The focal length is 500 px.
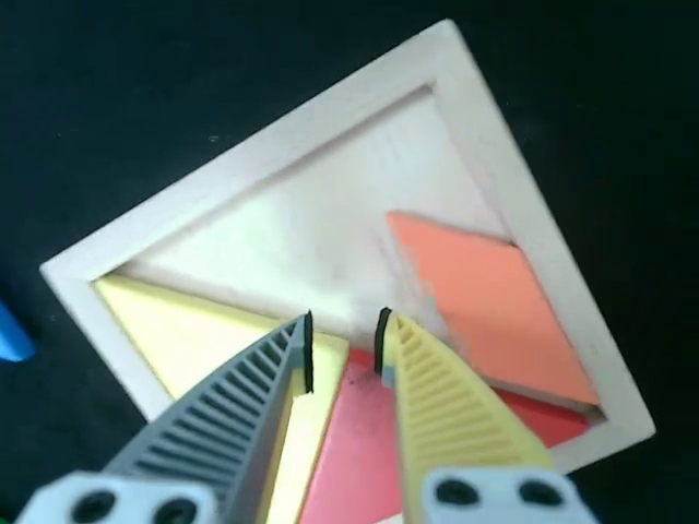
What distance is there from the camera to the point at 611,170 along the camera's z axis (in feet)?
0.42

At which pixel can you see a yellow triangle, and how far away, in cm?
[208, 337], 13.5 cm

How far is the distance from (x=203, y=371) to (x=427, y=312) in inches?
2.52

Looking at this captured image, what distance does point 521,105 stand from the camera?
0.12m

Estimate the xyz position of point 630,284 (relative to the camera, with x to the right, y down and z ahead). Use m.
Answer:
(0.078, 0.008, 0.133)

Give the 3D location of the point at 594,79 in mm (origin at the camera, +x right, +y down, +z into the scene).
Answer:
(63, -44, 123)

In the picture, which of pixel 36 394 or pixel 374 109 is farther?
pixel 36 394

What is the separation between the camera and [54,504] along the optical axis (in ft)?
0.22

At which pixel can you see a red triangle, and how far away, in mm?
(350, 459), 139 mm

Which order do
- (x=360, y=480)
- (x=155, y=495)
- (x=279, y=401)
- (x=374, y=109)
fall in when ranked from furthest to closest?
(x=360, y=480) > (x=374, y=109) > (x=279, y=401) > (x=155, y=495)

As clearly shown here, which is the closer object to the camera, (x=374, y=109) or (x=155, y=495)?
(x=155, y=495)

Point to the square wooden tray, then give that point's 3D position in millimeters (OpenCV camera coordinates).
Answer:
(534, 229), at (50, -7, 127)

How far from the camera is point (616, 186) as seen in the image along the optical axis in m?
0.13

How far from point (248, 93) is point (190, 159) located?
2.3cm

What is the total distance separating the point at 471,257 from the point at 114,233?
0.313 feet

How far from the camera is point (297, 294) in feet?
0.45

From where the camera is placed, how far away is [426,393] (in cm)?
9.8

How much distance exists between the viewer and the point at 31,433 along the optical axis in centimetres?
15.2

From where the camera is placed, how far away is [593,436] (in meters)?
0.14

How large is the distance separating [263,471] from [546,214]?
3.54 inches

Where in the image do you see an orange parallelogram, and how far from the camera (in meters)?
[482,307], 0.132 meters
